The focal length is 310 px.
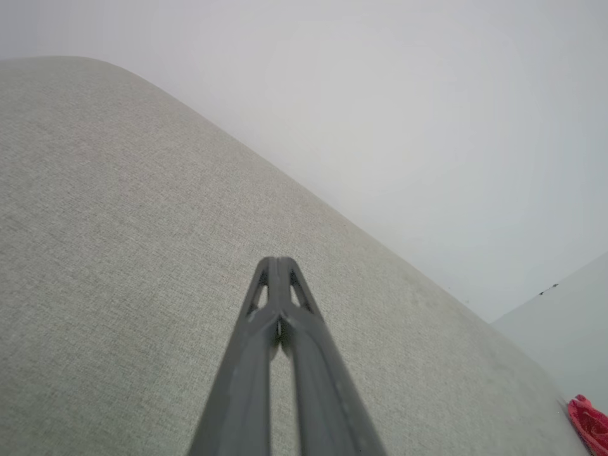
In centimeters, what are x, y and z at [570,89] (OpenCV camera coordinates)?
(46.0, -23.9, 54.7)

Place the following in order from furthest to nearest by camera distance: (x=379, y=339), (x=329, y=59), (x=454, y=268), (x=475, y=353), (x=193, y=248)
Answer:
(x=454, y=268) → (x=329, y=59) → (x=475, y=353) → (x=379, y=339) → (x=193, y=248)

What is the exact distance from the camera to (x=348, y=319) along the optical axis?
11.72 inches

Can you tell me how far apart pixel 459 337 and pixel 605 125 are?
500 mm

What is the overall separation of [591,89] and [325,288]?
60.5 cm

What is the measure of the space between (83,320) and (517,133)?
0.721m

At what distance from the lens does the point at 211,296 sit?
221 millimetres

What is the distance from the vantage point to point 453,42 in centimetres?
52.7

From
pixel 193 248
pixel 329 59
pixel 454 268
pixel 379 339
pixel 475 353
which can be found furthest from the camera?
pixel 454 268

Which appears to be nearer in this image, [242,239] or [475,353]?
[242,239]

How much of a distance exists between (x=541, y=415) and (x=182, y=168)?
55.5cm

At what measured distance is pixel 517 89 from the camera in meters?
0.557

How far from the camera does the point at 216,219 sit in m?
0.281

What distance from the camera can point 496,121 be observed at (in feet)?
1.947

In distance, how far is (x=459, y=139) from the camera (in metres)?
0.615

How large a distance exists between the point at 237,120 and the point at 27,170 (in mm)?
450

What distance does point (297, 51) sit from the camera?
0.545 m

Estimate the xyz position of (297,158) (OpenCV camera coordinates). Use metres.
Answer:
(-0.015, -0.145, 0.646)

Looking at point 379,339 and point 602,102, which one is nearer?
point 379,339

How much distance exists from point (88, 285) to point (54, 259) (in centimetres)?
2.6

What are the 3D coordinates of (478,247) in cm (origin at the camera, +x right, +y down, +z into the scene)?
(39.6, 4.3, 74.2)

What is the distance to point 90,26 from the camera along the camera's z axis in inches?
20.92

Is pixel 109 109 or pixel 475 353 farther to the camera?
pixel 475 353
